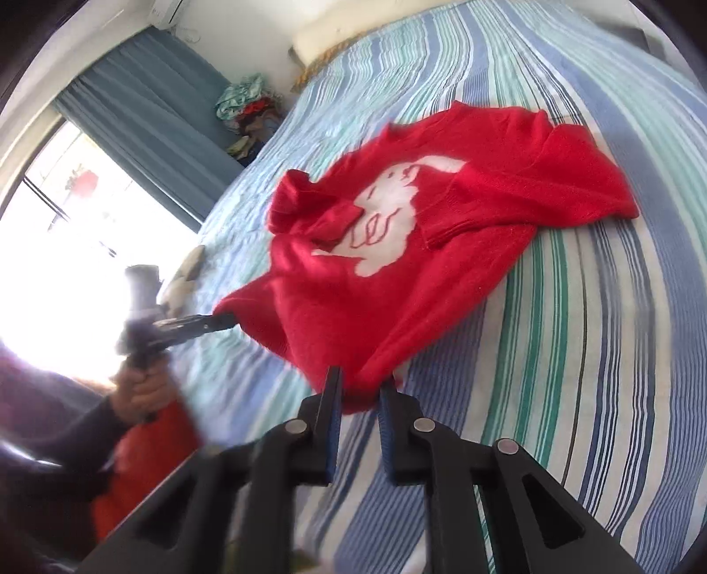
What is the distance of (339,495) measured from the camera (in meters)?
0.157

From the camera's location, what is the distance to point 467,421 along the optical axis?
0.145 meters

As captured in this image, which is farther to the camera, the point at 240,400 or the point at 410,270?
the point at 240,400

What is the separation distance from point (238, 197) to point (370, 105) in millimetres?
562

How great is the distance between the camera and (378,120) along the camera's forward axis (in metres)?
0.484

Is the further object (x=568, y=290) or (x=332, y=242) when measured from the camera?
(x=332, y=242)

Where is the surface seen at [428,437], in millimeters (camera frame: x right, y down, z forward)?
(21, 39, 71)

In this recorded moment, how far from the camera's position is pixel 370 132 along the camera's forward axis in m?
0.459

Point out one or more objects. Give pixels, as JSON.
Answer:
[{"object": "bright window", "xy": [66, 230]}]

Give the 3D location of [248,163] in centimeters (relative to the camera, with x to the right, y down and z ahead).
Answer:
(-87.8, -112.7, 182.5)

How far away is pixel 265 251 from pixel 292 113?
4.264ft

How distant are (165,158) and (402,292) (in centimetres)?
213.3

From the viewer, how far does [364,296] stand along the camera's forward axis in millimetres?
224

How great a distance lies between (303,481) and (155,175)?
7.214ft

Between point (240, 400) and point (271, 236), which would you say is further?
point (271, 236)

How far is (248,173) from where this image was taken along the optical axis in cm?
107.0

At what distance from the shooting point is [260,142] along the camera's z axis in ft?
6.156

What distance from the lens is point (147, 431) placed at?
0.236 meters
